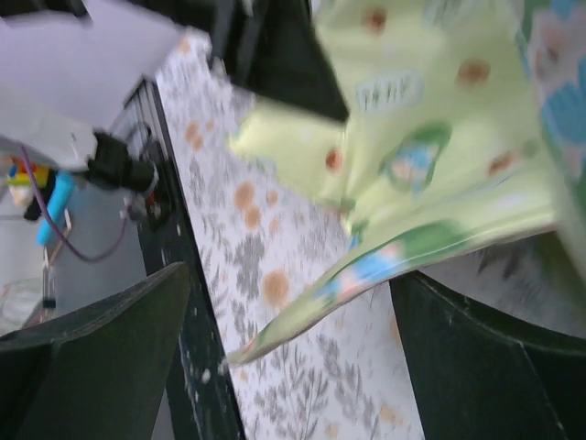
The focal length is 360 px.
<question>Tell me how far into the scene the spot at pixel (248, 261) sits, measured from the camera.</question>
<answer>0.469m.</answer>
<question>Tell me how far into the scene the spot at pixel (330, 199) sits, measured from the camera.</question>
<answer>0.314m.</answer>
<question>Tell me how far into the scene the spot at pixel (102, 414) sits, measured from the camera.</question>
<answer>0.082m.</answer>
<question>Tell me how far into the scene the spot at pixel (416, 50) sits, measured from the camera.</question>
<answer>0.233m.</answer>
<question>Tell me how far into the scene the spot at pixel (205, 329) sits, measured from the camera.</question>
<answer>0.497m.</answer>
